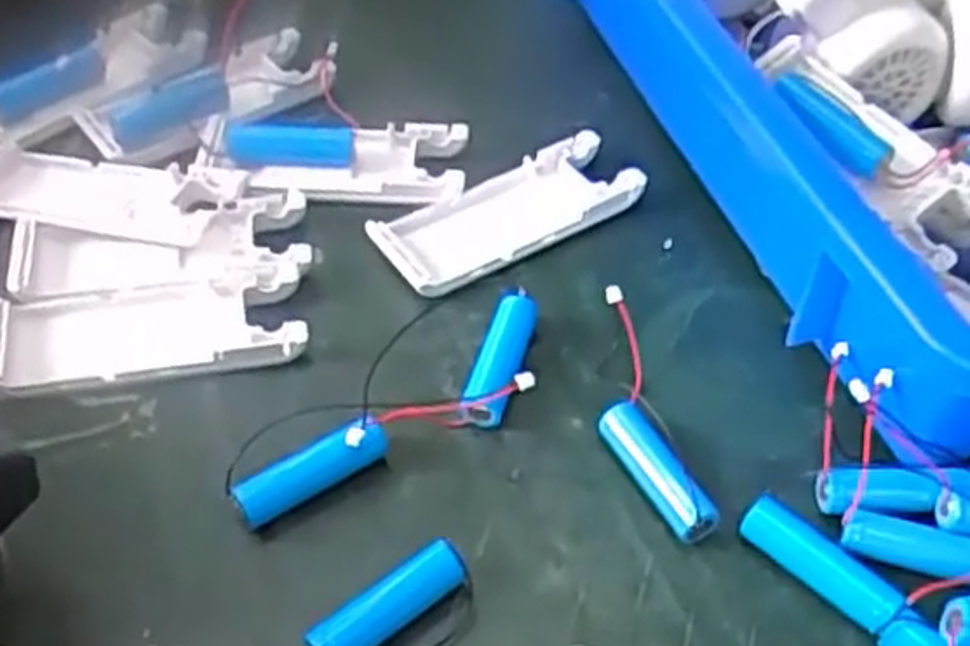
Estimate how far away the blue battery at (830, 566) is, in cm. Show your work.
Opposite edges: (755, 500), (916, 622)
Actual size ≈ 6.0 cm
Size in the image = √((916 - 755)² + (622 - 500)²) = 202 px
Focal length ≈ 1120 px
Distance = focal length × actual size / size in the image = 1120 × 6.0 / 202 = 33.3 cm
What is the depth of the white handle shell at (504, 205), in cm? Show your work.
Opposite edges: (395, 271), (637, 168)
Actual size ≈ 10.1 cm
Size in the image = √((637 - 395)² + (271 - 168)²) = 263 px
Distance = focal length × actual size / size in the image = 1120 × 10.1 / 263 = 43.0 cm
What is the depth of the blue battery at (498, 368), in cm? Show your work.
Opposite edges: (525, 292), (474, 423)
Actual size ≈ 4.8 cm
Size in the image = √((525 - 474)² + (423 - 292)²) = 141 px
Distance = focal length × actual size / size in the image = 1120 × 4.8 / 141 = 38.1 cm
